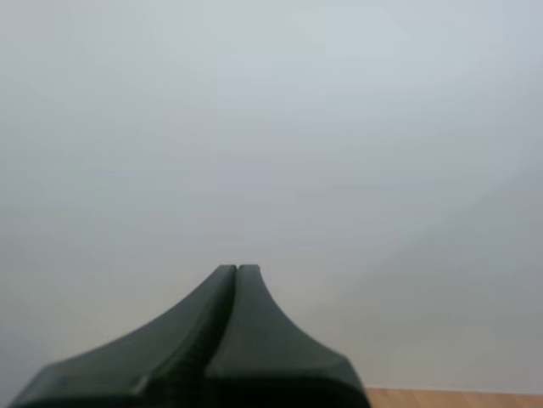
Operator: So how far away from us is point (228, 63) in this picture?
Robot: ~18.4 inches.
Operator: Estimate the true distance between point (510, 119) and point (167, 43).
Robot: ~20.0 inches.
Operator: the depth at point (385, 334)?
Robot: ~21.0 inches.
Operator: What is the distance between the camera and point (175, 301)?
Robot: ~20.8 inches.
